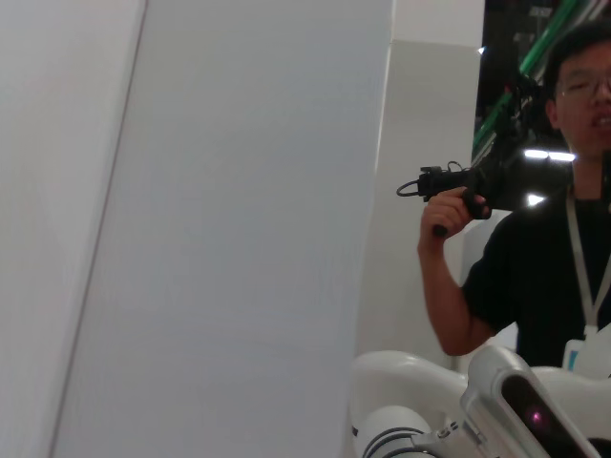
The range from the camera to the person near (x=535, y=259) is 97.8 centimetres.
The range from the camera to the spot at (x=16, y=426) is 66.7 centimetres.
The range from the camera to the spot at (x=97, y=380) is 76.3 centimetres.
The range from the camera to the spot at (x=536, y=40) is 303.7 centimetres.
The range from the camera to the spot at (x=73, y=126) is 72.5 centimetres.
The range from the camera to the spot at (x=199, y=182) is 80.7 centimetres.
